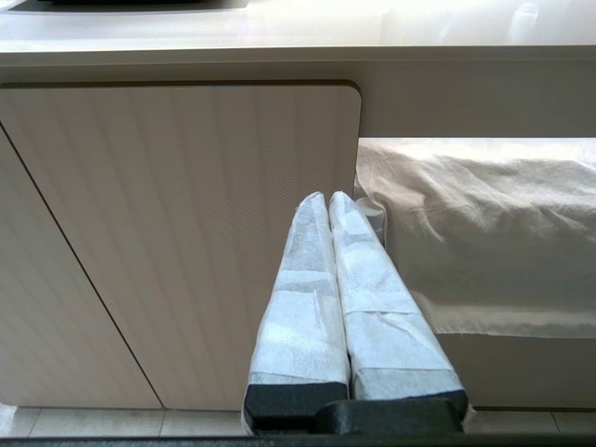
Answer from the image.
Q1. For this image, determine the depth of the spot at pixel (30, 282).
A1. 670 millimetres.

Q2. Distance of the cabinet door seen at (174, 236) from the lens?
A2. 581 millimetres.

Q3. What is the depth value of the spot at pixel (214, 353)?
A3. 809 millimetres.

